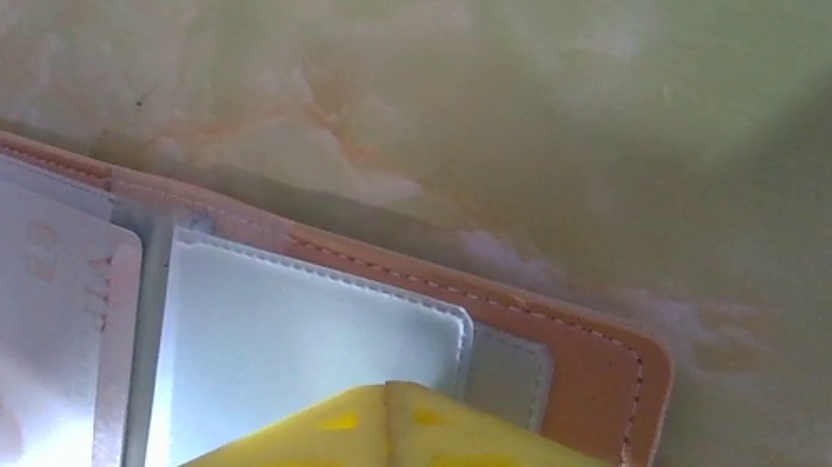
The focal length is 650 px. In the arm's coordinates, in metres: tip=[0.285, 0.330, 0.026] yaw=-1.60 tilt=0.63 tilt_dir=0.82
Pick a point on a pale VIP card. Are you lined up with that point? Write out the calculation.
Pale VIP card: at (47, 269)
Going straight down, the gripper lands at: (421, 386)
Error right in the picture ≈ -0.079 m
Error up in the picture ≈ 0.015 m
Picture right, in the arm's axes = (cos(yaw), sin(yaw)) = (cos(-1.60), sin(-1.60)) = (-0.029, -1.000)
Picture up, in the arm's axes = (-sin(yaw), cos(yaw)) = (1.000, -0.029)
Move = error right · picture right + error up · picture up = -0.079 · (-0.029, -1.000) + 0.015 · (1.000, -0.029) = (0.017, 0.079) m
Target = tip + move = (0.285, 0.330) + (0.017, 0.079) = (0.302, 0.409) m
Length of the move = √(0.017² + 0.079²) = 0.081 m
Lined up (within 0.02 m)? 0.081 ≥ 0.02, so no
